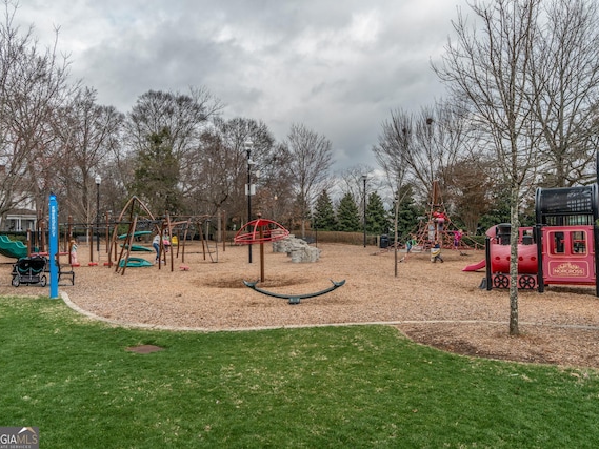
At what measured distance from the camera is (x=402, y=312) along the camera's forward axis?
8.03 metres

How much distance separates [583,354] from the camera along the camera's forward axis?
5.26 meters

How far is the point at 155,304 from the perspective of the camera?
9223 mm

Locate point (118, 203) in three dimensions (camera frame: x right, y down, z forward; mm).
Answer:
(-17389, -2020, 41750)

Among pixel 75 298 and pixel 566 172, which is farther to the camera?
pixel 566 172

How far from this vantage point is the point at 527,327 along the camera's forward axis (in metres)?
6.74

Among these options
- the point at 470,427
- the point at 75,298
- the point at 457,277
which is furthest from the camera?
the point at 457,277

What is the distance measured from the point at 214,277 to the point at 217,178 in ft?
75.2

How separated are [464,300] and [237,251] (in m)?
18.6

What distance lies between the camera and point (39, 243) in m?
21.3

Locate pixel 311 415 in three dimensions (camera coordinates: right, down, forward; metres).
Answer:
(0.10, 1.61, 3.61)

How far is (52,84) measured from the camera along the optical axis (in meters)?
12.9

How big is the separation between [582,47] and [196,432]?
626 inches

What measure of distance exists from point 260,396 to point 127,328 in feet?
12.3

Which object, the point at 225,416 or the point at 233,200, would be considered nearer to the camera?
the point at 225,416

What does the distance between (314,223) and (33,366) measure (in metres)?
40.2

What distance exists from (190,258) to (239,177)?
1587cm

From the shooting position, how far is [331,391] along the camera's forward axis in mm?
4127

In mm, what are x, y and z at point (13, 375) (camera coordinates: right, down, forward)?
(-3023, 1602, 4611)

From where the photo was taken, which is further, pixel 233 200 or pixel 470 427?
pixel 233 200

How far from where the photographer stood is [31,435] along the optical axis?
3.31 metres

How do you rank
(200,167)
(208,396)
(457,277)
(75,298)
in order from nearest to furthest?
(208,396), (75,298), (457,277), (200,167)

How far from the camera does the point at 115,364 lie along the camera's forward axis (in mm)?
5062
